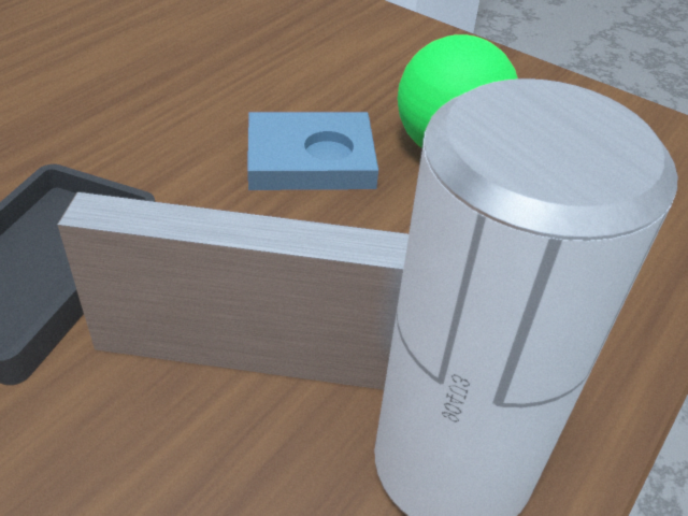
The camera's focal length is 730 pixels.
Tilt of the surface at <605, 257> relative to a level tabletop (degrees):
90
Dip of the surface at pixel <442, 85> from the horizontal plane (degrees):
50
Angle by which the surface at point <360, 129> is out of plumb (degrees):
90
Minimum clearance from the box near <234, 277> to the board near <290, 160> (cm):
8.7
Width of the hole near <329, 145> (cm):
2.4
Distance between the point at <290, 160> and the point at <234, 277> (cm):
12.0
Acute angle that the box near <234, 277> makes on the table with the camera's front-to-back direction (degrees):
86
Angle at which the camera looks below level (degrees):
45
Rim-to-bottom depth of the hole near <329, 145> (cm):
0.6
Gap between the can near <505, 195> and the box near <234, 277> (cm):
0.4
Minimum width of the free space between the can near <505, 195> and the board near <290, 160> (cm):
12.0
